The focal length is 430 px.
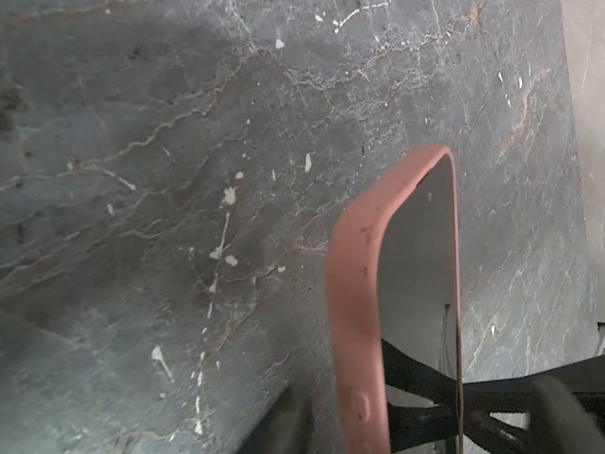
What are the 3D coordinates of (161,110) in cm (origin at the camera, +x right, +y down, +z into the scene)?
(-4.0, -3.4, 14.4)

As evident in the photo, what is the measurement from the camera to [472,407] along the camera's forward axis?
16.6 centimetres

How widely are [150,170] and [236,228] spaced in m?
0.033

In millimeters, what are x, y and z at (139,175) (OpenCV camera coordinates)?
(-44, -15, 141)

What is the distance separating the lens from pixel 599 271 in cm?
54.0

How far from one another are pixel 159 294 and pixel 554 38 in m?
0.482

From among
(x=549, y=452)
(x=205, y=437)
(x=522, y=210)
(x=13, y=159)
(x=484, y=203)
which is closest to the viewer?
(x=549, y=452)

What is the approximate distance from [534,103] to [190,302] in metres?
0.361

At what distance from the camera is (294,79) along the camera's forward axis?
0.176 meters

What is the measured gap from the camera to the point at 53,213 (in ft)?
0.421

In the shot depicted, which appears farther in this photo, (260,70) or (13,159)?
(260,70)

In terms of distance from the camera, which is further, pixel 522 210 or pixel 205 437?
pixel 522 210

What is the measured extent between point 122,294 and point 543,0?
0.472 m

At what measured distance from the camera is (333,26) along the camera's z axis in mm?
190

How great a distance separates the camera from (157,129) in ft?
0.470

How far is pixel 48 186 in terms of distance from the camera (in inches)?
5.02

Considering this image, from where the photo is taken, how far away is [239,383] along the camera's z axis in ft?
0.535
